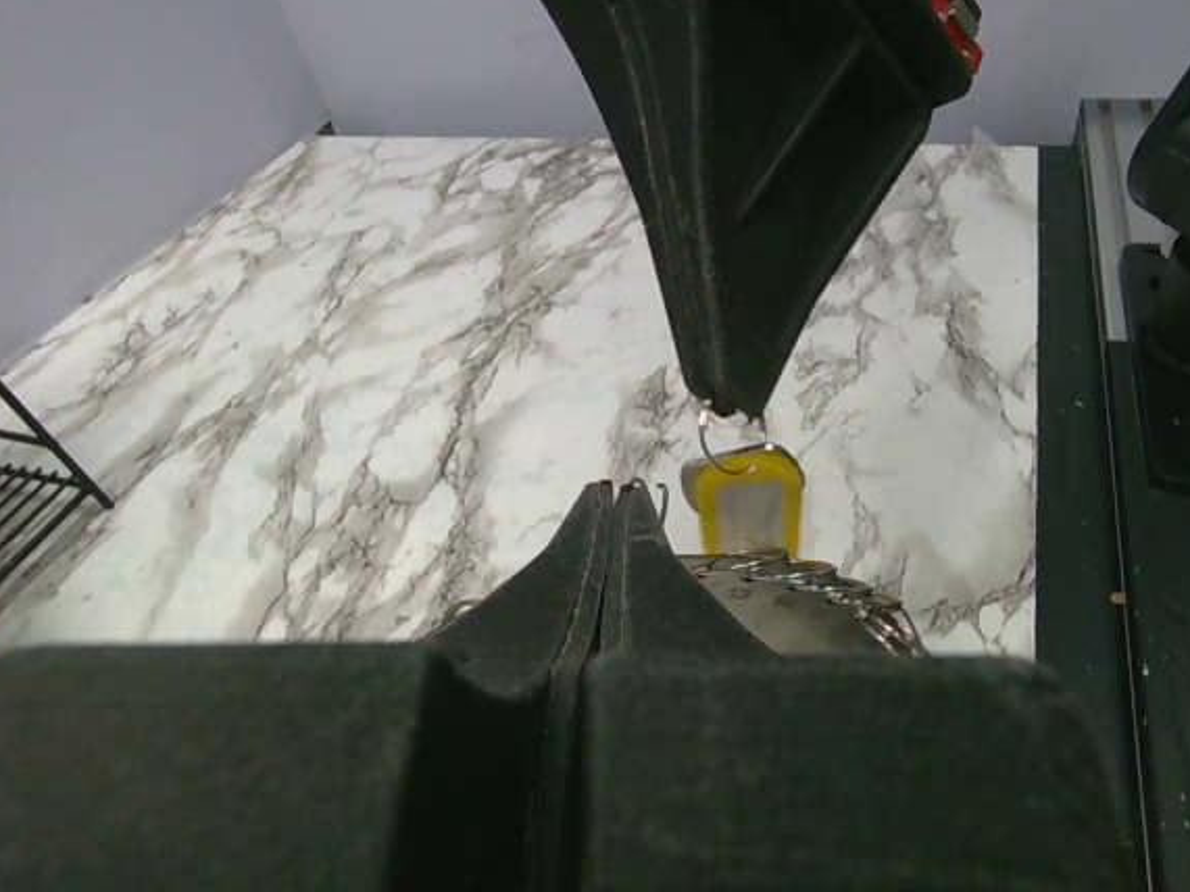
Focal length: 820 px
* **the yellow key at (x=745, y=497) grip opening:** 2.5 cm
